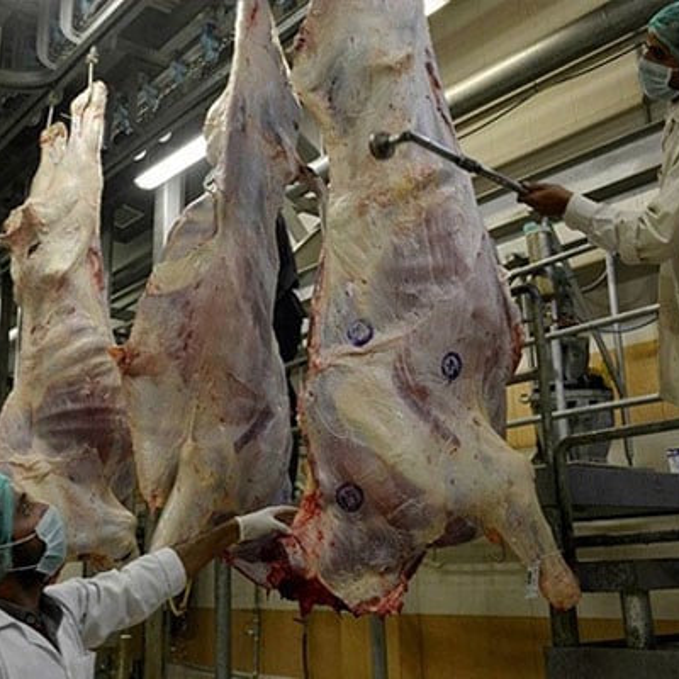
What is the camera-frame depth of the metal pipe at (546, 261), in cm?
303.5
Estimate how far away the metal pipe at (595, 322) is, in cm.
316.6
